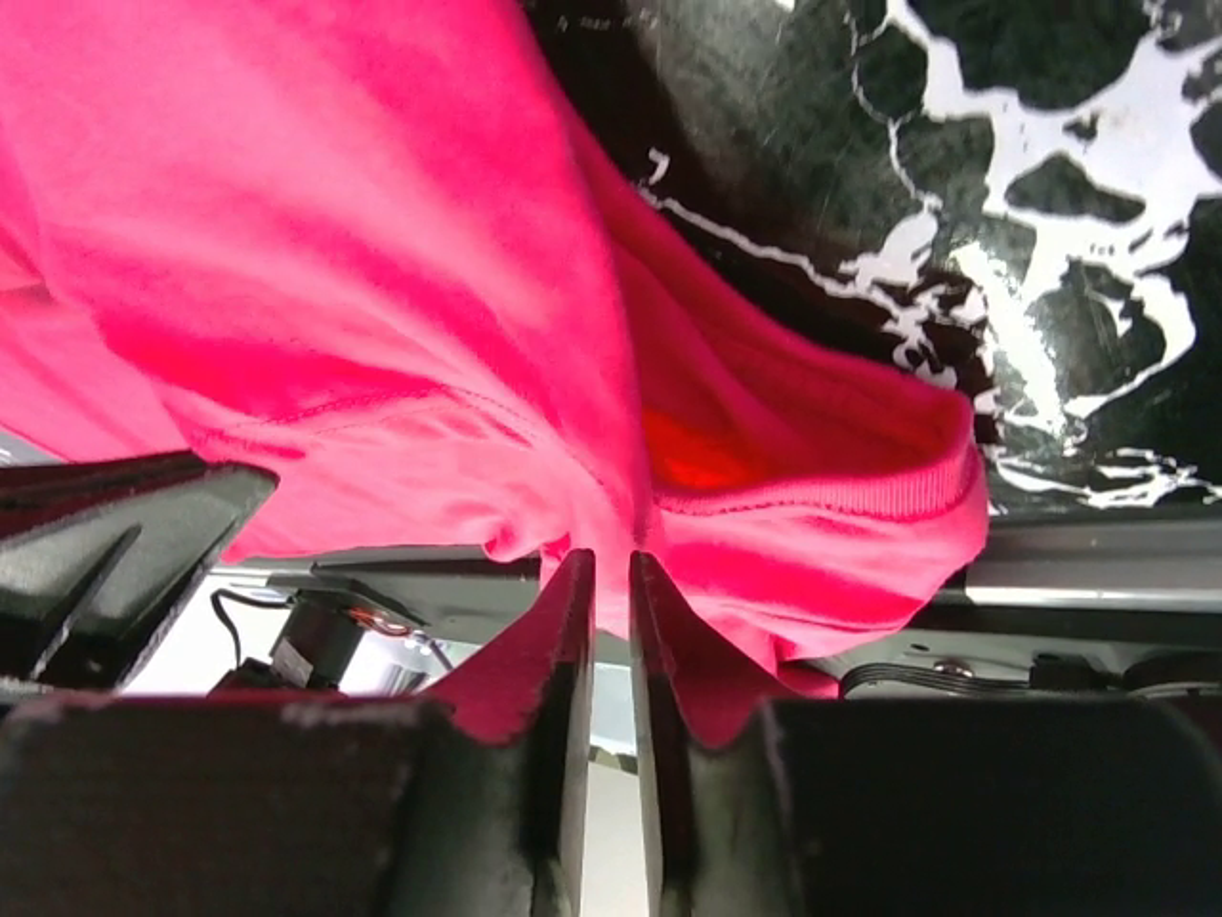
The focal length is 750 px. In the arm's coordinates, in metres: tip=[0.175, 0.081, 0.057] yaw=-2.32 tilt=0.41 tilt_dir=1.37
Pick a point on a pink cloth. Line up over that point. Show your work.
Pink cloth: pixel (363, 268)
Where the gripper would land: (632, 507)
Gap right in the picture ≈ -0.063 m
Gap up in the picture ≈ 0.031 m
Picture right, in the arm's axes = (cos(yaw), sin(yaw)) = (cos(-2.32), sin(-2.32)) = (-0.681, -0.732)
Picture up, in the arm's axes = (-sin(yaw), cos(yaw)) = (0.732, -0.681)
Move = gap right * picture right + gap up * picture up = -0.063 * (-0.681, -0.732) + 0.031 * (0.732, -0.681) = (0.066, 0.025) m
New position = tip + move = (0.175, 0.081) + (0.066, 0.025) = (0.241, 0.106) m
Length of the move = sqrt(0.066^2 + 0.025^2) = 0.071 m
Lined up before moving (within 0.02 m)? 0.071 >= 0.02, so no
